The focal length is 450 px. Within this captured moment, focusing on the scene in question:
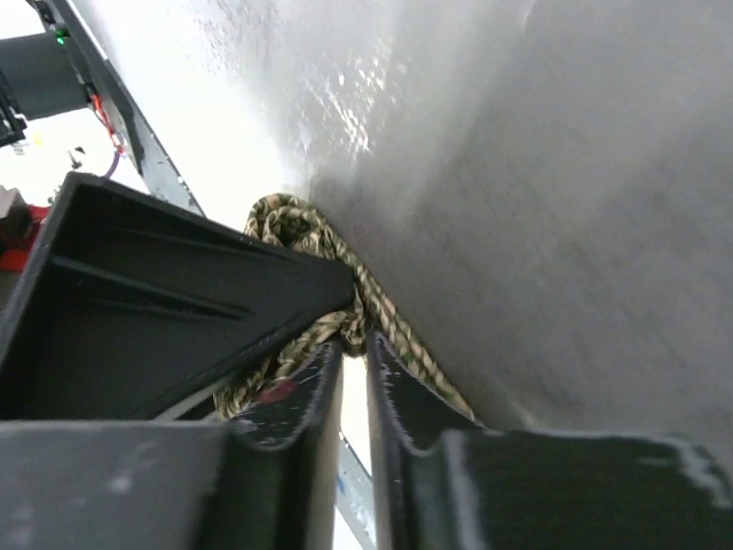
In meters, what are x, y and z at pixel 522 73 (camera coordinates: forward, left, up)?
(0.069, -0.024, 0.032)

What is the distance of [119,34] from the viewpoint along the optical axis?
10.85 inches

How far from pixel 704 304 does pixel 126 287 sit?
4.58 inches

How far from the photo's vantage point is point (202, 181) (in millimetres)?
269

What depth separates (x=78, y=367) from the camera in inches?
4.07

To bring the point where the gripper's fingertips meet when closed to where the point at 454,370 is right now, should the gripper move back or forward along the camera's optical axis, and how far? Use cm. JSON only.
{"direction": "back", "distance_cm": 2.3}

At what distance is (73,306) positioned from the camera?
0.108 meters

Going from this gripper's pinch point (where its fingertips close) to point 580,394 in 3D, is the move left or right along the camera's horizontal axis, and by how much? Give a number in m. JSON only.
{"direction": "right", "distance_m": 0.047}

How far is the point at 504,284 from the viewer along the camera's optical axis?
94 millimetres

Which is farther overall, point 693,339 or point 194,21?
point 194,21

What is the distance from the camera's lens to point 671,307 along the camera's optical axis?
0.218 feet

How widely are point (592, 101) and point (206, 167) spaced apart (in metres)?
0.223

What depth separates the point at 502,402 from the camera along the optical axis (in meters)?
0.114

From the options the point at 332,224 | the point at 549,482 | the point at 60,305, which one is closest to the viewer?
the point at 549,482

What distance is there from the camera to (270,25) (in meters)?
0.125

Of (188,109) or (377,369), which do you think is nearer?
(377,369)

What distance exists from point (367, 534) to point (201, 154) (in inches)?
10.38

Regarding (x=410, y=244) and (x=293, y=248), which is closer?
(x=410, y=244)

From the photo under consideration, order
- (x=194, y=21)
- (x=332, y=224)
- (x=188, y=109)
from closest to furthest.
(x=332, y=224) → (x=194, y=21) → (x=188, y=109)

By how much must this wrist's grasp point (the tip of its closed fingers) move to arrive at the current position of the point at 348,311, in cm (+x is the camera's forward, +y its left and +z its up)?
(-0.6, 0.2, 1.0)

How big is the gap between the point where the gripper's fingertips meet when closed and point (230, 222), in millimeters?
140

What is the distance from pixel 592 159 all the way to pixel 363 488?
0.820 ft

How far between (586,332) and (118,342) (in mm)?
104

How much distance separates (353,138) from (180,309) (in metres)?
0.064

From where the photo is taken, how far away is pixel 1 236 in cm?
10.9

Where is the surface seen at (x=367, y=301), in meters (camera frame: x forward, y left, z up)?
(0.143, 0.000, -0.007)

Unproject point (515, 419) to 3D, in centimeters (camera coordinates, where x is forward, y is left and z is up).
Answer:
(11.2, -3.8, -3.5)
